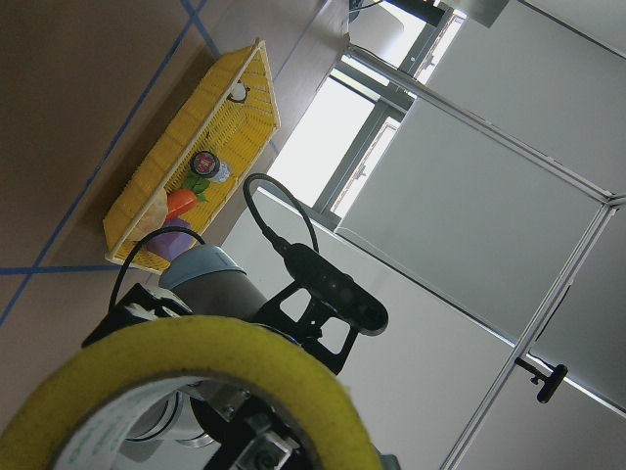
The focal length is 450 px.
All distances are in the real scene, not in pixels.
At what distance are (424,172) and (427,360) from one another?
1054mm

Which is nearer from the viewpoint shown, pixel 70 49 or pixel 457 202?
pixel 70 49

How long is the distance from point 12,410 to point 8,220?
458 millimetres

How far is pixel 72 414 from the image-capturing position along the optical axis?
122 millimetres

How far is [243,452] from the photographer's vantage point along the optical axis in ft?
0.605

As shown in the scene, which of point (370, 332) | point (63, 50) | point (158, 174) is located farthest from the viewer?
point (158, 174)

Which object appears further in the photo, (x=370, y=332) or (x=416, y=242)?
(x=416, y=242)

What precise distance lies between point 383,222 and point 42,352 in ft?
6.814

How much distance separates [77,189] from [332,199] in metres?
2.231

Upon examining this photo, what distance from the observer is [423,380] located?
8.014 feet

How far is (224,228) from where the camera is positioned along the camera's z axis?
1.307m

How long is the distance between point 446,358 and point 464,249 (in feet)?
2.029

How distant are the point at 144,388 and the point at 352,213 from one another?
2.536 m

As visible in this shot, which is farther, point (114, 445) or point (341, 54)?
point (341, 54)

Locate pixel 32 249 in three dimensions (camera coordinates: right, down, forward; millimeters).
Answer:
(-360, 16, 582)

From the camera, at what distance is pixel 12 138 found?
1.470ft

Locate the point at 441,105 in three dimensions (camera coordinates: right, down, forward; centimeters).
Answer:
(38.2, -39.1, 135.1)

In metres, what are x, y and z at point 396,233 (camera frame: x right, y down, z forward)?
(0.482, -0.020, 2.619)

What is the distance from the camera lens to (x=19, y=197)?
1.654 feet

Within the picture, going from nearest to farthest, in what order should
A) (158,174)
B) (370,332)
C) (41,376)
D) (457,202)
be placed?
(370,332)
(158,174)
(41,376)
(457,202)

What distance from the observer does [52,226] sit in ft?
1.943

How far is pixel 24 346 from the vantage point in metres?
0.699

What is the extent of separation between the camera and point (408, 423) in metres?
2.438
